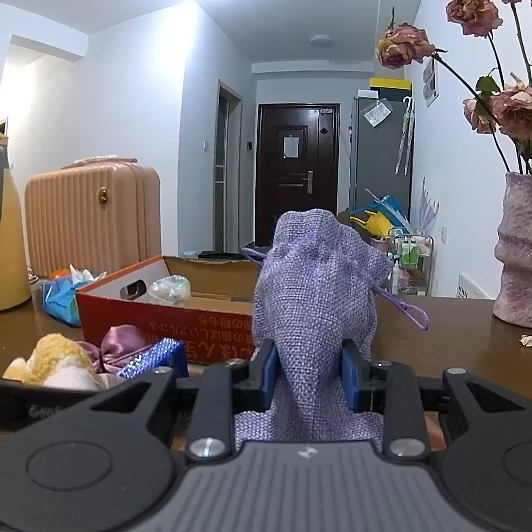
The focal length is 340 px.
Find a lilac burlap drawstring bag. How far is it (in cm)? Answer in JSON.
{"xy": [319, 281], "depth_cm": 15.6}
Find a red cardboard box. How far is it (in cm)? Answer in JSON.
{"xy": [213, 324], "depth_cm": 32.3}
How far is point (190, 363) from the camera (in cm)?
34.1
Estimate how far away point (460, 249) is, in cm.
148.8
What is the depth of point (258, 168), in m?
4.741
